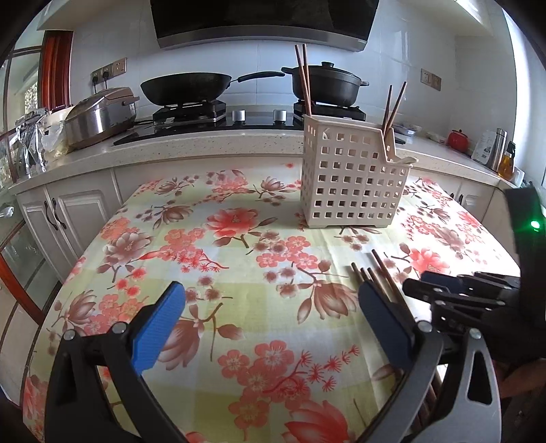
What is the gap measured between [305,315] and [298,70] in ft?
2.172

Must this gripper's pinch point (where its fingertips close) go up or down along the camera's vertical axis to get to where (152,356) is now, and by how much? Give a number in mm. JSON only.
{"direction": "down", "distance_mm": 20}

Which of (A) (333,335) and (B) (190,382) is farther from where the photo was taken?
(A) (333,335)

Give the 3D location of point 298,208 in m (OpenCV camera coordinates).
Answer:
(0.042, -0.027, 0.342)

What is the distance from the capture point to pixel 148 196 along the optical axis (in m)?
0.372

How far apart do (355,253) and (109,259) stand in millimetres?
333

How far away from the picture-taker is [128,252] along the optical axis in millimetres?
239

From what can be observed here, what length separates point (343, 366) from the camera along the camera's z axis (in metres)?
0.137

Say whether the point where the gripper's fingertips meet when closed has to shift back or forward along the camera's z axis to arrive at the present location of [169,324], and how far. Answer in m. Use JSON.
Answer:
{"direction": "back", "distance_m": 0.044}

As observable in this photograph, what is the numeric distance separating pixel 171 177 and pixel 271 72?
0.538 metres

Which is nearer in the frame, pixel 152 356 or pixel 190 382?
pixel 152 356

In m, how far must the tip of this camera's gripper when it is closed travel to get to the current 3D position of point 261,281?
0.090

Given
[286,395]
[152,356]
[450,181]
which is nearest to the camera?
[152,356]

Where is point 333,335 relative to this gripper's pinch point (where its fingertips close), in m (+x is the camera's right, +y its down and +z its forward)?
(0.054, 0.063, 0.032)

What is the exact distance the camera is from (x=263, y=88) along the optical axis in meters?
0.814

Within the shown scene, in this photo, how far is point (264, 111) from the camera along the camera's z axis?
2.629 ft

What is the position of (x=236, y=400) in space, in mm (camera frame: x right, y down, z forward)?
(-26, 131, 114)

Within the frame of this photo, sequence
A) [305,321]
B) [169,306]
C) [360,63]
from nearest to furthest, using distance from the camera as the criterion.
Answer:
[169,306] → [305,321] → [360,63]

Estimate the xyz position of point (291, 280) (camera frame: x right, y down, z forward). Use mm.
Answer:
(21, 60, 217)

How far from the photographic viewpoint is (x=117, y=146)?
1.332 feet

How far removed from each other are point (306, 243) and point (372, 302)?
17.5cm

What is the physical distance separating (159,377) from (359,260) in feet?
0.812

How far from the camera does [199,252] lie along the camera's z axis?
0.249 metres

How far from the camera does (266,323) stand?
0.174 metres

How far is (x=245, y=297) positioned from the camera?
198mm

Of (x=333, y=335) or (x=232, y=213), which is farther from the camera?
(x=232, y=213)

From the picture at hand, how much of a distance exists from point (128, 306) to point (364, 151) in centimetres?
32.4
